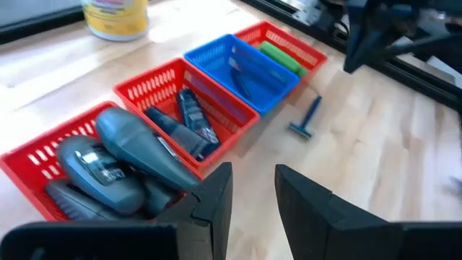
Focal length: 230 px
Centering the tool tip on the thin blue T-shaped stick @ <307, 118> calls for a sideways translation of 12.1 cm right.
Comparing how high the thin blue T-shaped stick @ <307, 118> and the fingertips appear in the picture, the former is higher.
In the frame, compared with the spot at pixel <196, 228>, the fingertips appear higher.
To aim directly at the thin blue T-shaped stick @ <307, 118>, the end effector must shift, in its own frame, down.
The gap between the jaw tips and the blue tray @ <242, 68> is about 34.0 cm.
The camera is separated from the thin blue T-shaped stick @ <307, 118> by 41.8 cm.
